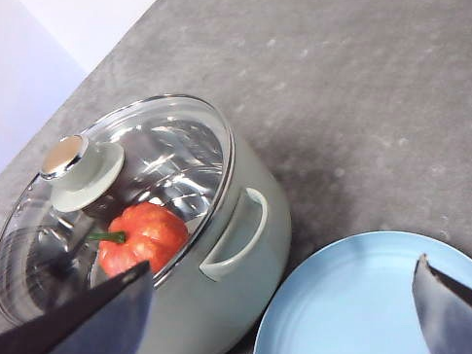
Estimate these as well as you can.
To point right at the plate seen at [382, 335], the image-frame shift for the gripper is down.
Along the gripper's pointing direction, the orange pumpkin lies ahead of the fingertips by twenty-three centimetres.
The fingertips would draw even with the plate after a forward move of seventeen centimetres.
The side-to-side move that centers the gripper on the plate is eight centimetres right.
